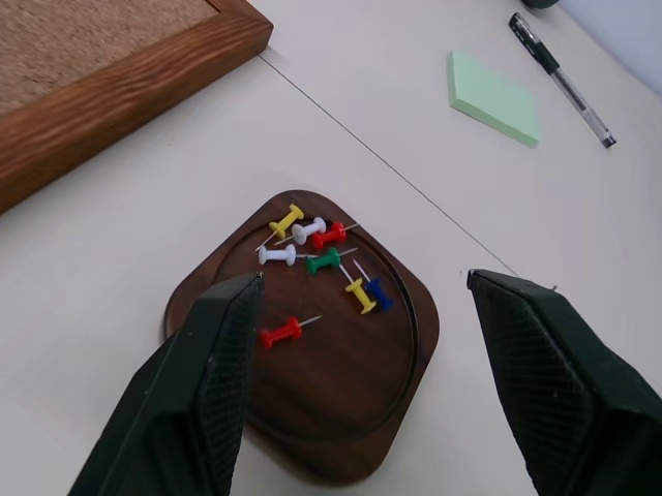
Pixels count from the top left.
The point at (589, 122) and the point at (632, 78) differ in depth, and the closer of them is the point at (589, 122).
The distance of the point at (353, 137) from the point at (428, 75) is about 4.4 inches.
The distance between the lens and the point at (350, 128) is 9.4 inches.
